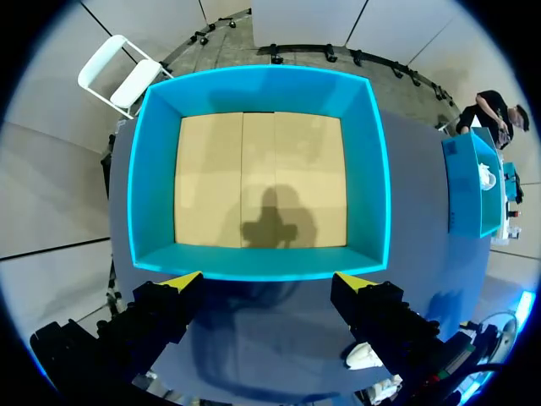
Of the point at (369, 101) and the point at (375, 87), the one with the larger depth is the point at (375, 87).
From where the picture was taken, the point at (215, 194) is about 13.3 in away.
The range from the camera to the point at (356, 249) is 11.7 in.
The depth of the point at (309, 344) is 13.5 in.
